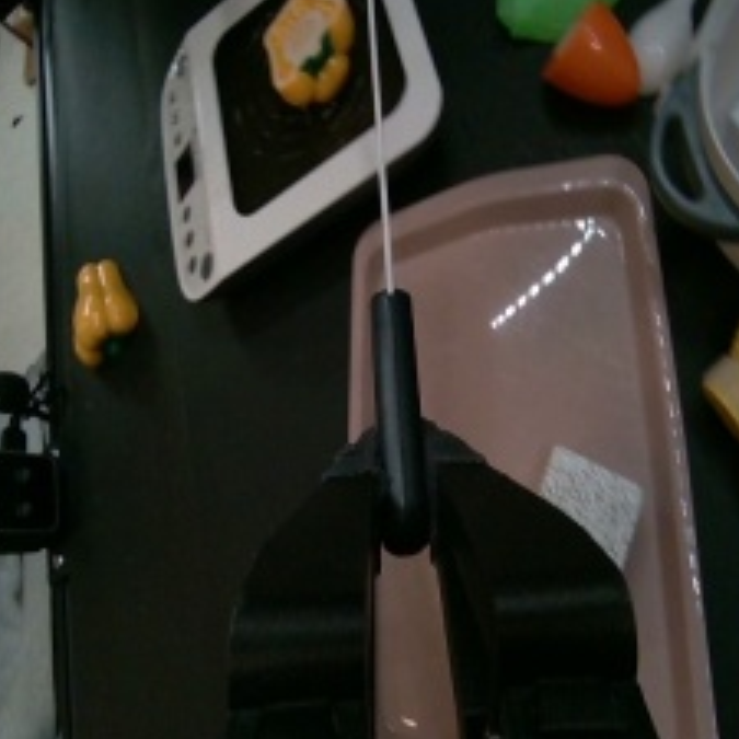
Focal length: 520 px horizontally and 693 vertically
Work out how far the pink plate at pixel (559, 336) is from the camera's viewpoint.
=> 0.243 metres
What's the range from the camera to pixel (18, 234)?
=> 1.527 metres
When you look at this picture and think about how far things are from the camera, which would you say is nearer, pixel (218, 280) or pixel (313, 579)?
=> Pixel (313, 579)
